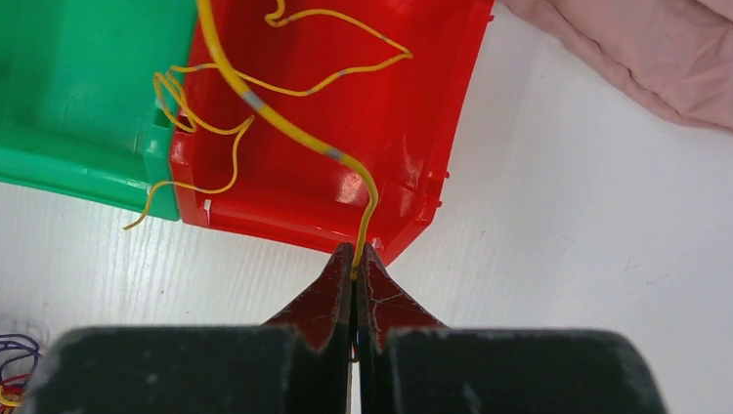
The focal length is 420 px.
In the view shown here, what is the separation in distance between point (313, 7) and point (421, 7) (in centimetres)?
6.3

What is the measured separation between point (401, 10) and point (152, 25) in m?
0.14

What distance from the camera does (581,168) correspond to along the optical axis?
28.9 cm

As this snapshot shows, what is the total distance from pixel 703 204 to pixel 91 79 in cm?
41.3

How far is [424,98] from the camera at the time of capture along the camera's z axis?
0.22 metres

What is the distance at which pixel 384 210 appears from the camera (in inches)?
9.26

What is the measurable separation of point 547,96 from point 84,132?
0.937 ft

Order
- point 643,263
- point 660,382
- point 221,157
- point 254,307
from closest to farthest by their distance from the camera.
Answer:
point 221,157, point 254,307, point 643,263, point 660,382

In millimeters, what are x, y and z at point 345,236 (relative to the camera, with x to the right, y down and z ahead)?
(-11, 16, 227)

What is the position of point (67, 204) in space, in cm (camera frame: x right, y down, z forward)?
(-17.9, -0.1, 24.8)

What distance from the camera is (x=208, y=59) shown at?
0.570ft

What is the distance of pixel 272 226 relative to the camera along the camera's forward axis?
223mm

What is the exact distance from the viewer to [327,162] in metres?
0.26

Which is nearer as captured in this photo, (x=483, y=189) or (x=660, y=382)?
(x=483, y=189)

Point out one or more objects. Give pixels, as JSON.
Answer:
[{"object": "yellow cable", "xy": [283, 122]}]

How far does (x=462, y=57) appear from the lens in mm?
188

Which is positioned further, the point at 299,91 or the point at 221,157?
the point at 299,91

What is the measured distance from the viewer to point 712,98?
0.898ft
